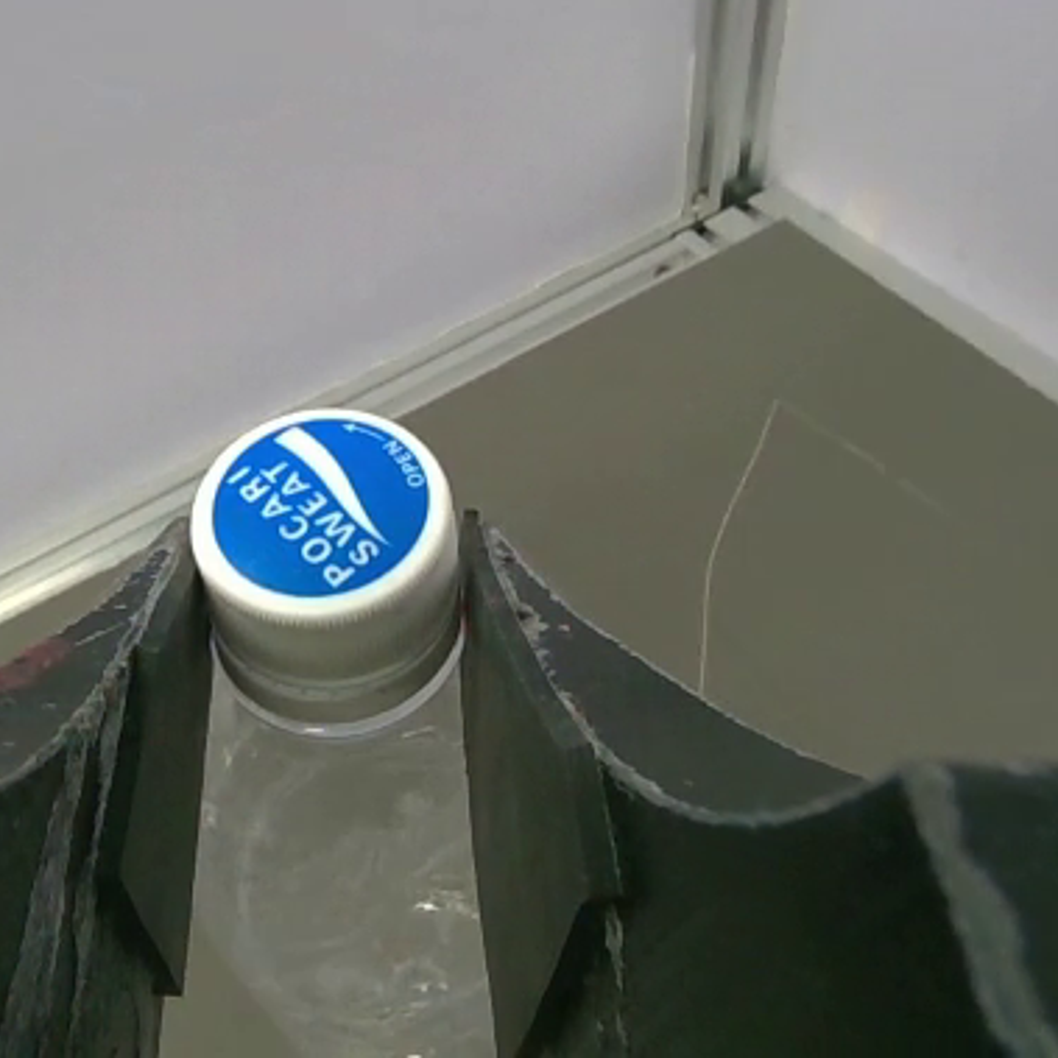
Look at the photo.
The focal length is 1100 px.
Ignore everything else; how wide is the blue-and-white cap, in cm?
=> About 3 cm
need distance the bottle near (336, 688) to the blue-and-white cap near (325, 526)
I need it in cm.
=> About 2 cm
